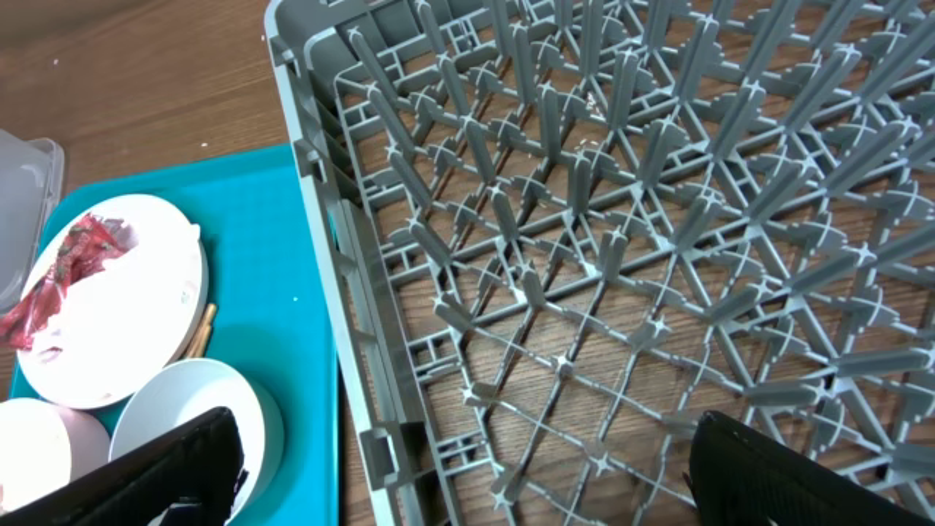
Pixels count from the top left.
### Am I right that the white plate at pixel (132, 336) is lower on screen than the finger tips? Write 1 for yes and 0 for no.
0.

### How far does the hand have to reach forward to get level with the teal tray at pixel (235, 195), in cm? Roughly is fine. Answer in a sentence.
Depth-wise, along the approach, the teal tray at pixel (235, 195) lies in front of the fingers by 34 cm.

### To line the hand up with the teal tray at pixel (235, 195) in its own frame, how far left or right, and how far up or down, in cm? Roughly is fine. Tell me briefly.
Go 21 cm left and 5 cm down.

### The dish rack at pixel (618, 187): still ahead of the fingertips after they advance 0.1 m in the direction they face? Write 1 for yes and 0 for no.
1

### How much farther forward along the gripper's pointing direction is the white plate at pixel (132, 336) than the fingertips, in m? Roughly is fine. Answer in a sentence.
To be level with the white plate at pixel (132, 336), the gripper must still advance 0.27 m.

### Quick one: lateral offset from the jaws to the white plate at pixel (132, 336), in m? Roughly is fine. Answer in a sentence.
The side offset from the fingertips to the white plate at pixel (132, 336) works out to 0.29 m left.

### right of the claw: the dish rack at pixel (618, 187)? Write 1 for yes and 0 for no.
1

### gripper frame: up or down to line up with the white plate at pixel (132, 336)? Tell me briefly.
Shift down.

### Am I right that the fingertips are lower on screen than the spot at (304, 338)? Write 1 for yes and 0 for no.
1.

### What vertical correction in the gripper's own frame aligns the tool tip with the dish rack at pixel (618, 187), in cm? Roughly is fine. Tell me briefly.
The gripper should go 3 cm down.

